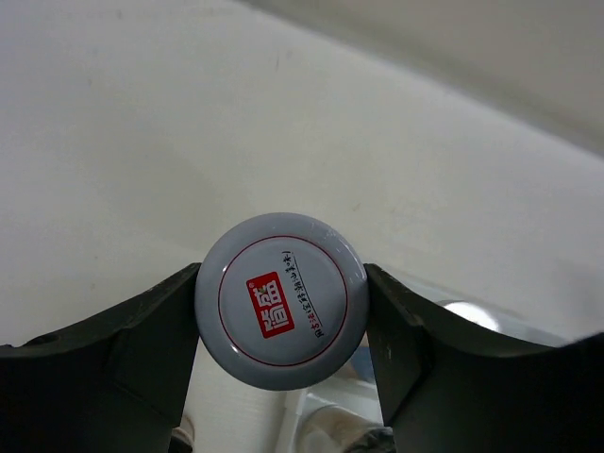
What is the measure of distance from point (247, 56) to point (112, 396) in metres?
0.397

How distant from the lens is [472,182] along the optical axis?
43.1 cm

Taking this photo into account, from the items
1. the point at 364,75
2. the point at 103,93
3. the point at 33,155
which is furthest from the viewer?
the point at 364,75

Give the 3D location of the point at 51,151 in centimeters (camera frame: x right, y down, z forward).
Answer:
(-21.5, -7.1, 32.1)

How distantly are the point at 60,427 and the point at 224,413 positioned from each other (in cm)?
26.3

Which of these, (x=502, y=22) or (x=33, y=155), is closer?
(x=33, y=155)

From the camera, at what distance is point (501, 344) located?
0.066 meters

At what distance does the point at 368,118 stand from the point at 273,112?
11.1cm

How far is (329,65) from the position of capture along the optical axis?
1.394ft

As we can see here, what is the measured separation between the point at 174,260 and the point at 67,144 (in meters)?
0.141

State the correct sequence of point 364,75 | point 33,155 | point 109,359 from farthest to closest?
point 364,75, point 33,155, point 109,359

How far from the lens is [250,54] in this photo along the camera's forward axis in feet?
1.318

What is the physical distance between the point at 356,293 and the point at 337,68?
370 millimetres

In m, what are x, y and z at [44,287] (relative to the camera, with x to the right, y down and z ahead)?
(-0.200, 0.044, 0.291)

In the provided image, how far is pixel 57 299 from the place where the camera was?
29.1cm

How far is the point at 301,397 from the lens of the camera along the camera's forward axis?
31.3 centimetres

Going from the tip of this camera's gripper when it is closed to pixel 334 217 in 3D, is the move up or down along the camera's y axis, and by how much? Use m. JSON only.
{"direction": "up", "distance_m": 0.031}

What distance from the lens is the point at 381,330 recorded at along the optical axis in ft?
0.379

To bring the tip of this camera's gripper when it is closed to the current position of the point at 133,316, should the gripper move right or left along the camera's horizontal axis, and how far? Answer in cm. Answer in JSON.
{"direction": "left", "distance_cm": 3.5}

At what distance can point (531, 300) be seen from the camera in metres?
0.407

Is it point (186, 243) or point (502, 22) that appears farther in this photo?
point (502, 22)

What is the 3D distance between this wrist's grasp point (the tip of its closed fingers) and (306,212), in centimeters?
22.0

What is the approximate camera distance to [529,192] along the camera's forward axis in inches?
17.74

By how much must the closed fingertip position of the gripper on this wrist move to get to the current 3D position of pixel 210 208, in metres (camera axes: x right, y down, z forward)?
(-0.074, -0.039, 0.193)

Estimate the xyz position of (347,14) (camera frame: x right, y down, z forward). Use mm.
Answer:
(66, -270, 454)

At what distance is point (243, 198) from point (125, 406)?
28.3 cm

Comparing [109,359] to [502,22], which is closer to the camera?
[109,359]
